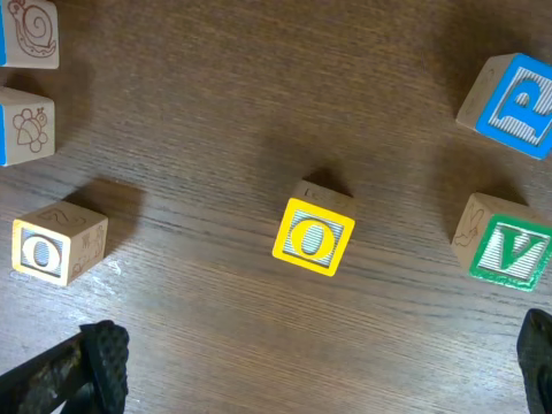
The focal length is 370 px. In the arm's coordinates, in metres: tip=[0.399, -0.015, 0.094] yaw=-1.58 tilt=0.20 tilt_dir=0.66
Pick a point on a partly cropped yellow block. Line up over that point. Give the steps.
Partly cropped yellow block: pixel (316, 225)
Going straight down, the gripper lands at: (330, 236)
Offset right in the picture ≈ -0.006 m
Offset up in the picture ≈ 0.004 m
Picture right, in the arm's axes = (cos(yaw), sin(yaw)) = (cos(-1.58), sin(-1.58)) = (-0.009, -1.000)
Picture up, in the arm's axes = (-sin(yaw), cos(yaw)) = (1.000, -0.009)
Move = offset right × picture right + offset up × picture up = -0.006 × (-0.009, -1.000) + 0.004 × (1.000, -0.009) = (0.004, 0.006) m
Goal = tip + move = (0.399, -0.015) + (0.004, 0.006) = (0.403, -0.009) m
Length of the move = √(0.004² + 0.006²) = 0.007 m
Lined up before the move (within 0.02 m)? 0.007 < 0.02, so yes
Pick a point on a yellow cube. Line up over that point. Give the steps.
Yellow cube: pixel (59, 234)
Going straight down, the gripper lands at: (330, 236)
Offset right in the picture ≈ -0.133 m
Offset up in the picture ≈ -0.007 m
Picture right, in the arm's axes = (cos(yaw), sin(yaw)) = (cos(-1.58), sin(-1.58)) = (-0.009, -1.000)
Picture up, in the arm's axes = (-sin(yaw), cos(yaw)) = (1.000, -0.009)
Move = offset right × picture right + offset up × picture up = -0.133 × (-0.009, -1.000) + (-0.007) × (1.000, -0.009) = (-0.006, 0.133) m
Goal = tip + move = (0.399, -0.015) + (-0.006, 0.133) = (0.393, 0.118) m
Length of the move = √((-0.006)² + 0.133²) = 0.133 m
Lined up before the move (within 0.02 m)? 0.133 ≥ 0.02, so no
